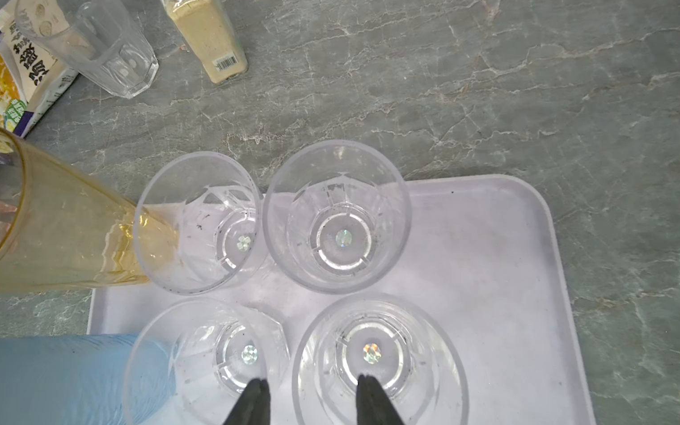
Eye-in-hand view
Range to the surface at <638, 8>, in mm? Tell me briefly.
The distance between the lens and the surface at <638, 8> is 290 millimeters.

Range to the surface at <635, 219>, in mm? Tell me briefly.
The distance between the lens and the surface at <635, 219> is 246 millimeters.

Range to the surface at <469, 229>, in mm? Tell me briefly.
The distance between the lens and the surface at <469, 229> is 250 millimeters.

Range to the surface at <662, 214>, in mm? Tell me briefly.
The distance between the lens and the surface at <662, 214> is 246 millimeters.

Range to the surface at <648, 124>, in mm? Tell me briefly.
The distance between the lens and the surface at <648, 124> is 264 millimeters.

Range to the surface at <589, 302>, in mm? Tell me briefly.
The distance between the lens and the surface at <589, 302> is 234 millimeters.

